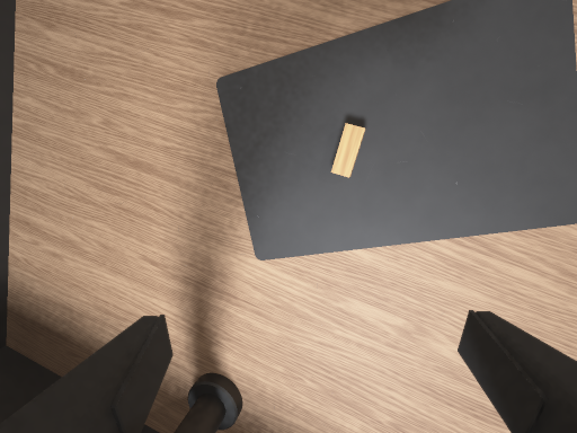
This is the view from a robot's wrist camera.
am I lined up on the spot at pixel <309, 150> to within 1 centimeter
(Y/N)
N
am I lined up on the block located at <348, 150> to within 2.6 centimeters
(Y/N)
N
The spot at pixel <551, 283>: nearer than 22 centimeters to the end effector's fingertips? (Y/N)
N
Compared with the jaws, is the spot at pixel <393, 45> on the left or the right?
To center on the spot at pixel <393, 45>, the arm must translate right.
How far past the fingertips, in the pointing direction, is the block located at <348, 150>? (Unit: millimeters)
The block located at <348, 150> lies ahead of the gripper tips, along the gripper axis, by 273 millimeters.
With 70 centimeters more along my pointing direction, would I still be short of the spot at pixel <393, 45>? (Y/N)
N
